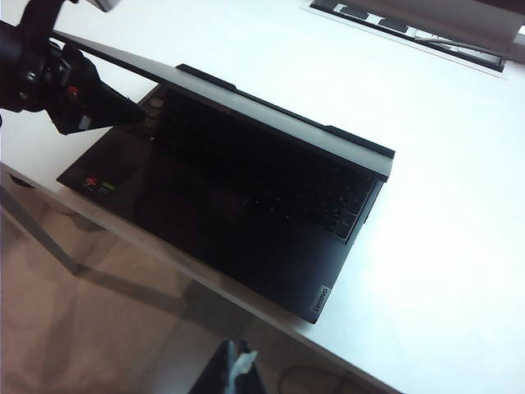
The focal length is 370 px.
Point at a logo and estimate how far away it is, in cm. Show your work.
Position in the image: (323, 293)
Endpoints: (315, 311), (326, 287)
Size in pixels = sqrt((326 - 315)^2 + (311 - 287)^2) = 26 px
True size ≈ 2.9 cm
Distance from the camera = focal length * true size / size in pixels = 370 * 2.9 / 26 = 41.3 cm
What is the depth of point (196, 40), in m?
0.661
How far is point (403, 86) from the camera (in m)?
0.610
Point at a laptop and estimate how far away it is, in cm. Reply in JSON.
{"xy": [265, 192], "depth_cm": 46.3}
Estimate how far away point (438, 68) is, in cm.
63.9
